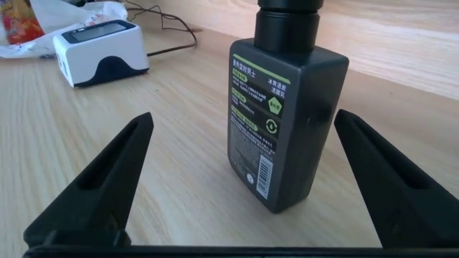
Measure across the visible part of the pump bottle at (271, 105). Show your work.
Actual size ≈ 6.8 cm
Opposite edges: (228, 105), (336, 107)
Apparent size = √((336 − 228)² + (107 − 105)²) = 108 px
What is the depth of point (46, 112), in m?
0.271
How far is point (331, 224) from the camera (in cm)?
14.9
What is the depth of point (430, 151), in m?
0.213
